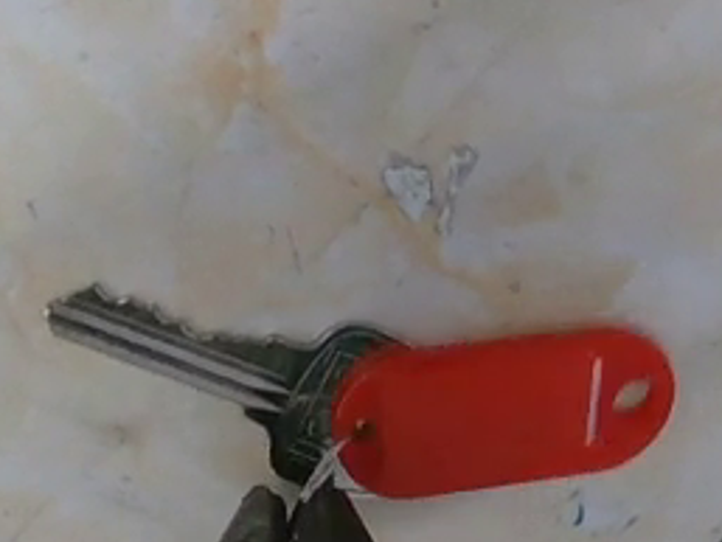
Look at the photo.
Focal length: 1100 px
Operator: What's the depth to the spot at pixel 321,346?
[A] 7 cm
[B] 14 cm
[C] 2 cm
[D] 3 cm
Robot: B
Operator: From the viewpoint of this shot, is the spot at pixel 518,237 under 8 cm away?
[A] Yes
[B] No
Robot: B
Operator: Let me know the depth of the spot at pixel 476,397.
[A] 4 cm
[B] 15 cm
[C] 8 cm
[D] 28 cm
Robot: B
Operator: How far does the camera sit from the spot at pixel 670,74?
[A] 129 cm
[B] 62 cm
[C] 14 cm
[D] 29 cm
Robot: C
